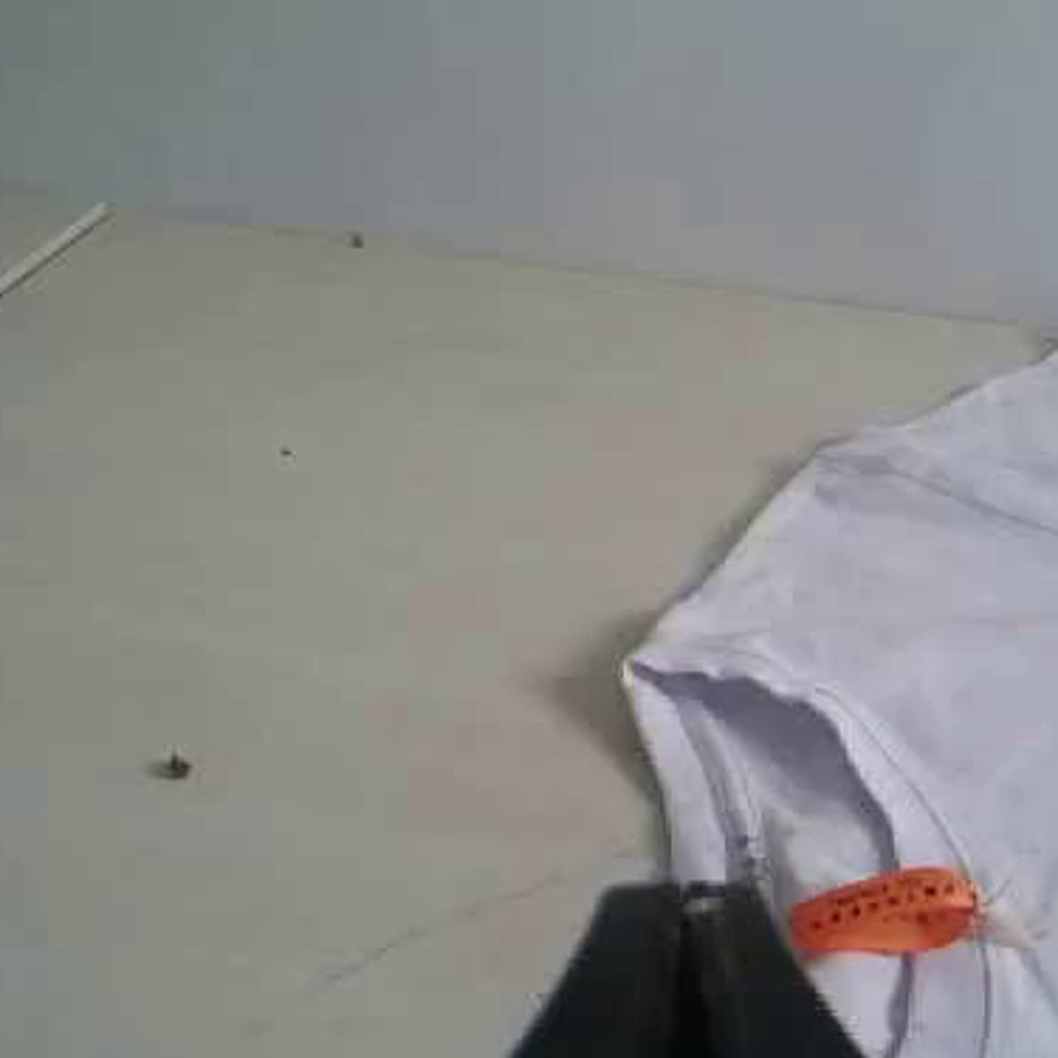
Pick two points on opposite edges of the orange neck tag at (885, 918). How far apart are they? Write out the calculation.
Actual size ≈ 1.9 cm
Opposite edges: (874, 874), (894, 954)
Size in the image = √((894 − 874)² + (954 − 874)²) = 82 px
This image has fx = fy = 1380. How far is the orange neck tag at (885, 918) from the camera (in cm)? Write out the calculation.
Distance = focal length × actual size / size in the image = 1380 × 1.9 / 82 = 32.0 cm
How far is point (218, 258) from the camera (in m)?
0.65
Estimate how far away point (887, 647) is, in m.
0.45
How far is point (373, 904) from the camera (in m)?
0.34
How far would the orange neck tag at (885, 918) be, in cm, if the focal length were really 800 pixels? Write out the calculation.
Distance = focal length × actual size / size in the image = 800 × 1.9 / 82 = 18.5 cm
